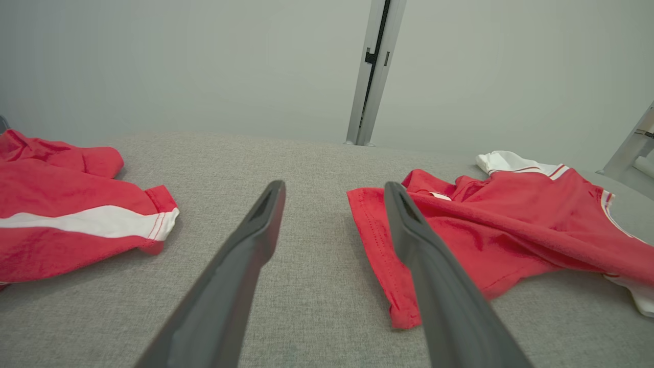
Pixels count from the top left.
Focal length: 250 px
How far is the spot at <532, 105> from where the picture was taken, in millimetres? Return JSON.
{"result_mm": 744}
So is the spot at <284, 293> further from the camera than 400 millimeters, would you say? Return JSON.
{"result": false}
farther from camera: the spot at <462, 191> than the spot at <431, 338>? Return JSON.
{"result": true}
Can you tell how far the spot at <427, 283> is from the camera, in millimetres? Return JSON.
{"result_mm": 68}
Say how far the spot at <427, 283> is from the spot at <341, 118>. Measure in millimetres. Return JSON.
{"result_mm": 687}
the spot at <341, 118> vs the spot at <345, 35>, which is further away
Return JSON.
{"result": "spot at <341, 118>"}
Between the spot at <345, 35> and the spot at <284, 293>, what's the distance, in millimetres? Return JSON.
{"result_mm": 610}
